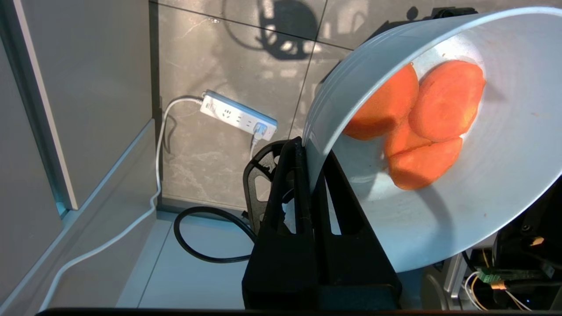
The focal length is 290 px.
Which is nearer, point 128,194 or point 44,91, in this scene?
point 44,91

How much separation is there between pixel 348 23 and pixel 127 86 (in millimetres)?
496

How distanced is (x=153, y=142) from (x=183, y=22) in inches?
11.78

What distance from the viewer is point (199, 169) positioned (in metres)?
0.912

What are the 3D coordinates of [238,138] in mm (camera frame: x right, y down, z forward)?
(-128, -68, 842)

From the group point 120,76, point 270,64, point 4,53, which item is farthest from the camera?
point 270,64

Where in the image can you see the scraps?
(443, 101)

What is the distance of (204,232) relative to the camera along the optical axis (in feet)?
3.024

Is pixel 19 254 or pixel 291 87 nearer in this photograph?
pixel 19 254

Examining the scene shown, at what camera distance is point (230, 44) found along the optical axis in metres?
0.688

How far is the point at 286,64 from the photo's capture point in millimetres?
714

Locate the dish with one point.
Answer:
(483, 211)

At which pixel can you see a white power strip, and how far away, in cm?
(239, 115), 76.5 cm

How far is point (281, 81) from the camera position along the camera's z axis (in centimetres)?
74.0

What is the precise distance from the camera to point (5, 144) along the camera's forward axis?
11.10 inches

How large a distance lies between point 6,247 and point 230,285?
569 millimetres

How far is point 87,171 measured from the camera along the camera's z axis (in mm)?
441

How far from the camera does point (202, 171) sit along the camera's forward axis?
0.916 metres

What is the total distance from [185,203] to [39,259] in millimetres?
640

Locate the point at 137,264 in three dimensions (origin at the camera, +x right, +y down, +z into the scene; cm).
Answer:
(-38.7, 27.6, 75.8)
